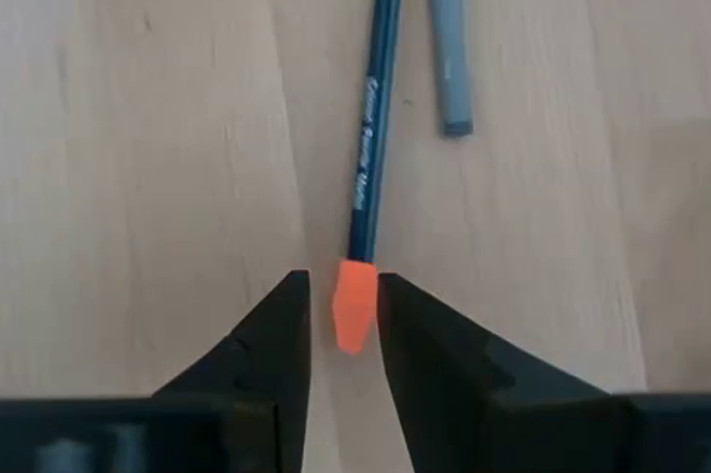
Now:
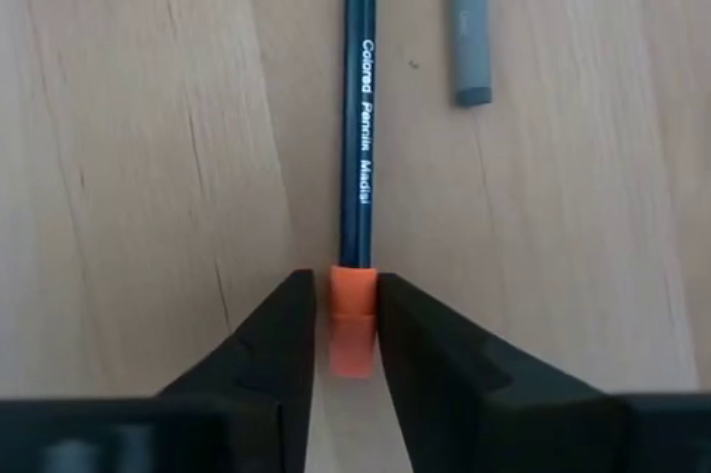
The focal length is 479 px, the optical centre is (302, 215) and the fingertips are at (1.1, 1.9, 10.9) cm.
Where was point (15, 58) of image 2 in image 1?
[91, 89]
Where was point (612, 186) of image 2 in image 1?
[572, 202]
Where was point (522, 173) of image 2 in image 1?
[497, 190]
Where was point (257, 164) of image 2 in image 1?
[278, 176]
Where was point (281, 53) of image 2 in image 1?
[300, 89]
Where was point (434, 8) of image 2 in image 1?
[426, 57]
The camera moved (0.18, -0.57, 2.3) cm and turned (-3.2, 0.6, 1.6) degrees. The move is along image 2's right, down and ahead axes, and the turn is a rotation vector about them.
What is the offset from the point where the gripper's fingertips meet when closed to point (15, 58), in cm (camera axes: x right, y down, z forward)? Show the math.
In image 1: (91, 89)
Lens distortion: small
Corrected for the turn = (91, 89) rotated by (3.2, -0.6, -1.6) degrees = (78, 65)
Shift in x = 78 - 15 = 63 px
Pixels from centre = 78 - 302 = -224 px
Depth = (focal length * move right - pixels from centre * move ahead) / shift = (479 * 0.18 - (-224) * 2.3) / 63 = (86.22 - (-515.2)) / 63 = 601.42 / 63 = 9.5 cm
Right of the camera = (x - centre x) * depth / focal length = (15 - 302) * 9.5 / 479 = -5.7 cm
Down from the camera = (y - centre y) * depth / focal length = (58 - 215) * 9.5 / 479 = -3.1 cm
Offset = (right, down, depth) - fingertips = (-5.7, -3.1, 9.5) - (1.1, 1.9, 10.9) = (-6.8, -5.0, -1.4) cm
Is that point where the fingertips would close? no
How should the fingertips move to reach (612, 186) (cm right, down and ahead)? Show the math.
In image 1: (572, 202)
Lens distortion: small
Corrected for the turn = (572, 202) rotated by (3.2, -0.6, -1.6) degrees = (566, 168)
Shift in x = 566 - 612 = -46 px
Pixels from centre = 566 - 302 = 264 px
Depth = (focal length * move right - pixels from centre * move ahead) / shift = (479 * 0.18 - 264 * 2.3) / (-46) = (86.22 - 607.2) / (-46) = -520.98 / (-46) = 11.3 cm
Right of the camera = (x - centre x) * depth / focal length = (612 - 302) * 11.3 / 479 = 7.3 cm
Down from the camera = (y - centre y) * depth / focal length = (186 - 215) * 11.3 / 479 = -0.7 cm
Offset = (right, down, depth) - fingertips = (7.3, -0.7, 11.3) - (1.1, 1.9, 10.9) = (6.2, -2.6, 0.4) cm
Is that point where the fingertips would close? no
